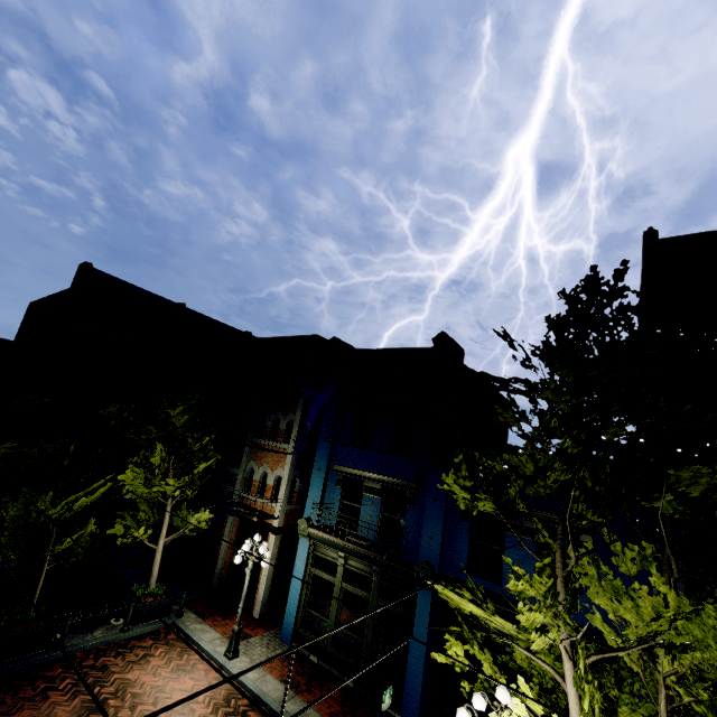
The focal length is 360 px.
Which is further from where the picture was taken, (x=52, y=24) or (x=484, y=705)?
(x=52, y=24)

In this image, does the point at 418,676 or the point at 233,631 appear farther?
the point at 233,631

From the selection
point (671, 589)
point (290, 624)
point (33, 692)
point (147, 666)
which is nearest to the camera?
point (671, 589)

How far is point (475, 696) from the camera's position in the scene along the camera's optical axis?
6.29 metres

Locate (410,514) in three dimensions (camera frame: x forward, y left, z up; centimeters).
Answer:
(1197, -174, -522)

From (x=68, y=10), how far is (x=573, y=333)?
403 feet

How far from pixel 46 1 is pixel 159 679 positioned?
12183 cm

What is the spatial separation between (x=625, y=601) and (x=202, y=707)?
10758mm

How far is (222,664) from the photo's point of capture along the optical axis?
440 inches

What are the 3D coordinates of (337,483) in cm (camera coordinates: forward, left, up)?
(1391, 80, -485)

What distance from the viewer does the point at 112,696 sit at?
370 inches

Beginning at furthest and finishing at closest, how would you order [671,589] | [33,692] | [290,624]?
1. [290,624]
2. [33,692]
3. [671,589]

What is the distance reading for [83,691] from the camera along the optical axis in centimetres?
938

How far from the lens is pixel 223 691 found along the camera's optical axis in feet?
33.6

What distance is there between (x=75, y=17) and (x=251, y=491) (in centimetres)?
11751

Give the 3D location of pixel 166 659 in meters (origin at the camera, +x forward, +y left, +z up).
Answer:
(11.17, 5.99, -9.37)

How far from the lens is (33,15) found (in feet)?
246

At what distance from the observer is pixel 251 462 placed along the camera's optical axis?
1728cm

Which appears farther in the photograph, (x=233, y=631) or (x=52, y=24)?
(x=52, y=24)

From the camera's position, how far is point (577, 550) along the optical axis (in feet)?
30.5

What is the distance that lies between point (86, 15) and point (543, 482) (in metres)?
125

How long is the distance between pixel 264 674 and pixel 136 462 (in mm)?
7942

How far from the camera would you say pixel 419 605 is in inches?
420
